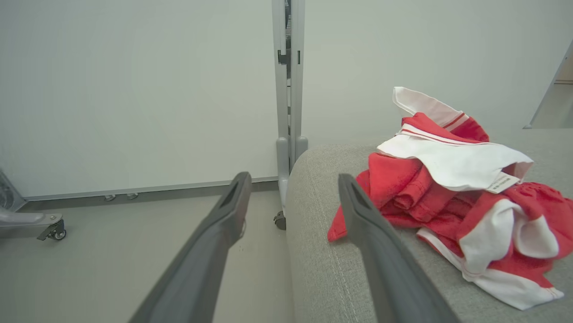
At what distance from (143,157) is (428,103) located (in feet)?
2.724

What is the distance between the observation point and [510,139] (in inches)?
16.07

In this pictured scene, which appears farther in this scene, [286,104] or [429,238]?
[286,104]

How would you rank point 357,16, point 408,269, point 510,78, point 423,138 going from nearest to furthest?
point 408,269 < point 423,138 < point 357,16 < point 510,78

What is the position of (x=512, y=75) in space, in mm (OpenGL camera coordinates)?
(787, 360, -717)

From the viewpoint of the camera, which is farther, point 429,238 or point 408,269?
point 429,238

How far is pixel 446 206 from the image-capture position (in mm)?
214

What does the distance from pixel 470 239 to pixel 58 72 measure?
0.957 metres

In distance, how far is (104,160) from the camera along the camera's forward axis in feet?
2.373

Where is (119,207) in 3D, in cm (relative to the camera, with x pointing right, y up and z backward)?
(-67.1, -11.6, -83.9)

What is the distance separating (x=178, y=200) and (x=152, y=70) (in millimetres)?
485

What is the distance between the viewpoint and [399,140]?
0.927 feet

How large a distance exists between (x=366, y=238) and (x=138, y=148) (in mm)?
845

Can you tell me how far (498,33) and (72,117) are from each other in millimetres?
1355

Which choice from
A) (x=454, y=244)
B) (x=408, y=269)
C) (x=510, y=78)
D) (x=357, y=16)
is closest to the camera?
(x=408, y=269)

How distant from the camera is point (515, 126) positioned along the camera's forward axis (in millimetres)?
830

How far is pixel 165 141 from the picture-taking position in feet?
2.356

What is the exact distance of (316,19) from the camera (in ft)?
1.893

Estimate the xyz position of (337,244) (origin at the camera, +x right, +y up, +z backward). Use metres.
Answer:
(0.061, -0.082, -0.270)

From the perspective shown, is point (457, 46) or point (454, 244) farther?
point (457, 46)

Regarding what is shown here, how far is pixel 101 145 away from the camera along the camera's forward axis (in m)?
0.694

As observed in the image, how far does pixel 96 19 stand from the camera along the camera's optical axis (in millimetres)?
516

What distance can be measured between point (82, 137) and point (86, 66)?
9.06 inches
